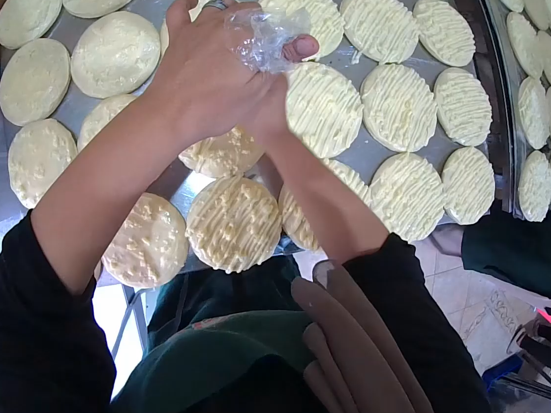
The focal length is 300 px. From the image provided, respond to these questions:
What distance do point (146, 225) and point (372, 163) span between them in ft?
1.22

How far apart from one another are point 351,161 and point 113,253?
40.2 cm

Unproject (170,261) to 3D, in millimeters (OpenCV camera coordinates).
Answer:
(-157, 81, 430)

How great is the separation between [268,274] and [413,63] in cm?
50.2

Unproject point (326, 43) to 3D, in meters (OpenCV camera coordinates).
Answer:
(0.086, -0.260, 0.425)

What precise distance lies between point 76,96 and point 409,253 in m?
0.52

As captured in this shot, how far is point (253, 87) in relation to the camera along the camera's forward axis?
0.588ft

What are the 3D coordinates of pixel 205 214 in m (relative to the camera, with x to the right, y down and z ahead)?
(-0.102, 0.011, 0.432)

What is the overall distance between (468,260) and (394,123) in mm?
723

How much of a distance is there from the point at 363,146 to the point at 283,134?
19.7 centimetres

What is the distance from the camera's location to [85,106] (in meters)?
0.38

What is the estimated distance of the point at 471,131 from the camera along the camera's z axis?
472mm

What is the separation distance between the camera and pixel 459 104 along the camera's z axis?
1.517 ft

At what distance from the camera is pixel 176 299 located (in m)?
0.57

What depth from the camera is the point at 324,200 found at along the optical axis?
1.113 feet

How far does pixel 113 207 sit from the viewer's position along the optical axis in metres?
0.17

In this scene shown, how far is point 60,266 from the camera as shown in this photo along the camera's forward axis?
157 millimetres

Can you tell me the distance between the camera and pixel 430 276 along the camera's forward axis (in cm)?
134.1
